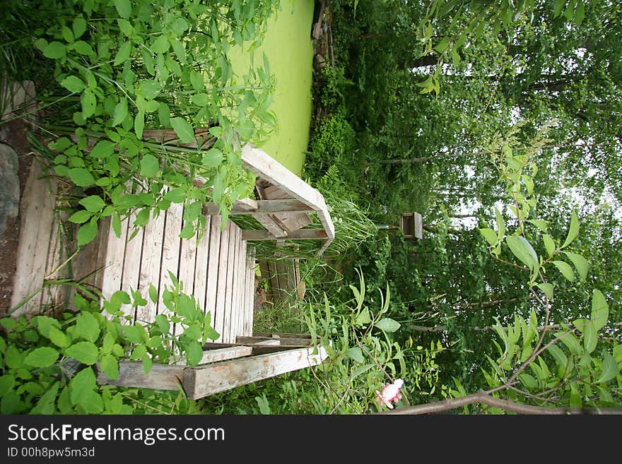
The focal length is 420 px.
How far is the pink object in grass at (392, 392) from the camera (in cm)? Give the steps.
Endpoints: (402, 379), (381, 405)
Real span: about 9.6 cm
Span in the image = sqrt((402 - 381)^2 + (405 - 379)^2) = 33 px
Distance from the camera = focal length * real span / span in the image = 420 * 9.6 / 33 = 122.2 cm
